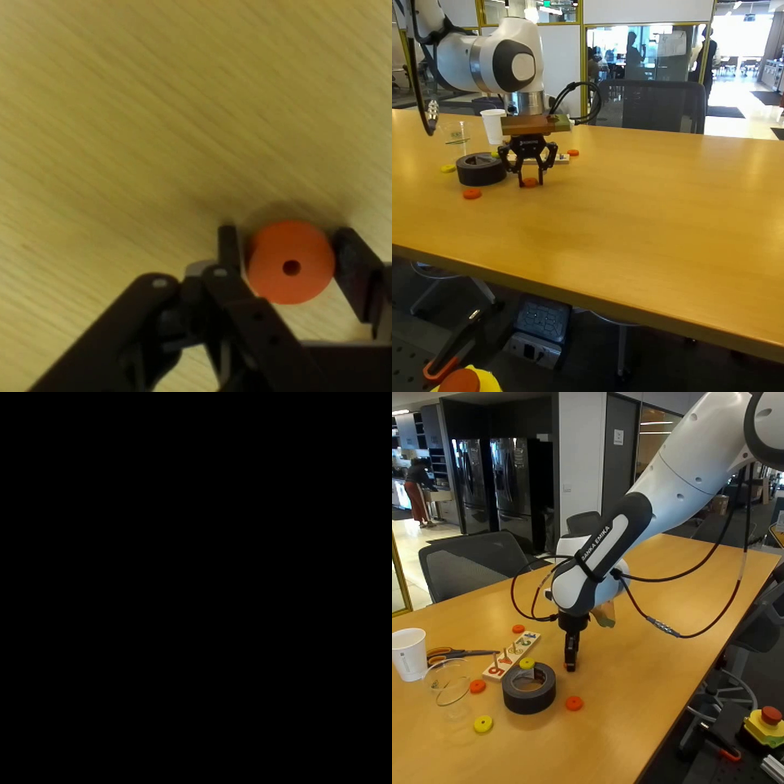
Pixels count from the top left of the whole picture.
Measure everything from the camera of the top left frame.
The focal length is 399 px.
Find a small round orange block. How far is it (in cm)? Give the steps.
Position in the image: (271, 261)
Endpoints: (290, 219), (290, 304)
Size in the image = 304 - 219 = 85 px
Physical size ~ 3.5 cm
Distance = focal length * physical size / size in the image = 399 * 3.5 / 85 = 16.4 cm
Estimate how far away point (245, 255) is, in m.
0.166
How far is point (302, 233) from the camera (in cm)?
15.6
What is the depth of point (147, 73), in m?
0.143
